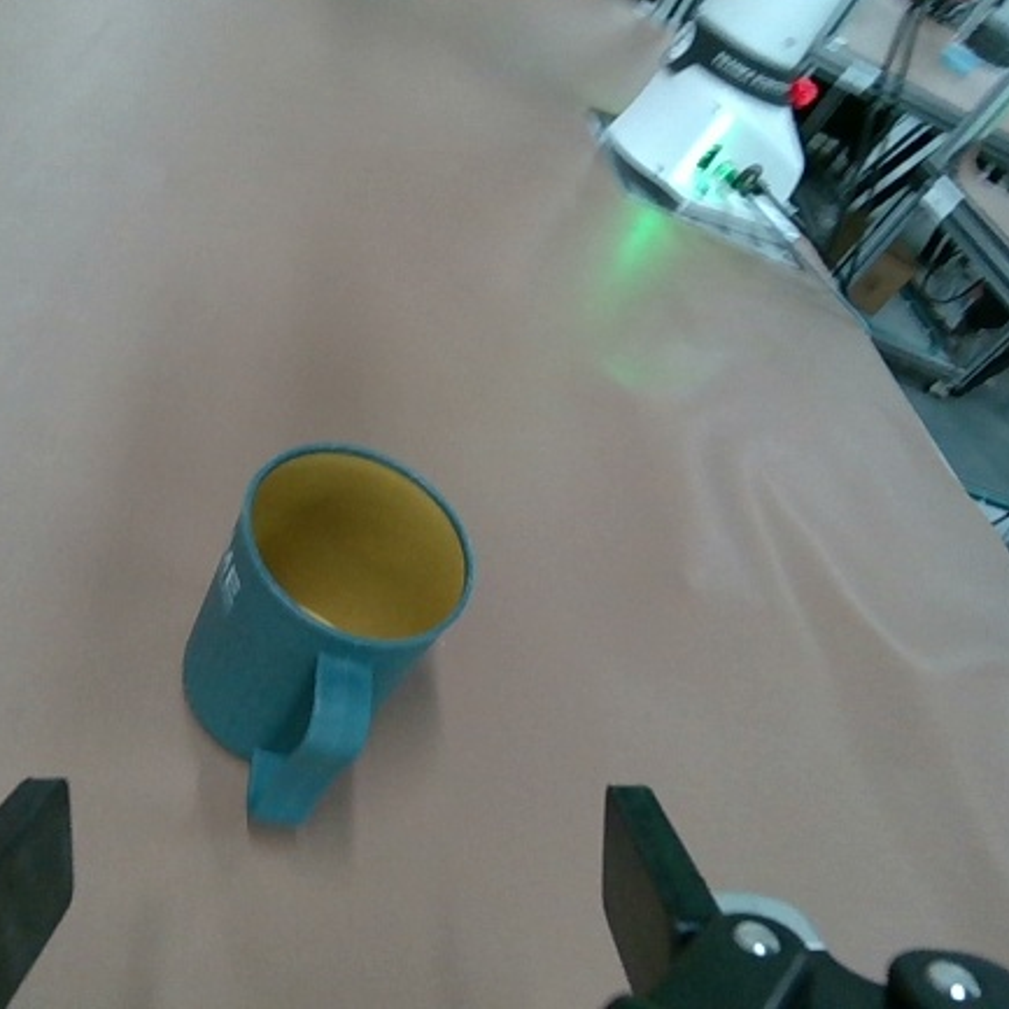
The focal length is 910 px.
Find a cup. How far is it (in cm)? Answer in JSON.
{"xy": [346, 572], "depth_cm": 33.4}
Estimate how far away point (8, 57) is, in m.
0.587
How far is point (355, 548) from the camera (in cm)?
33.1
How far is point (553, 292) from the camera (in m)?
0.670
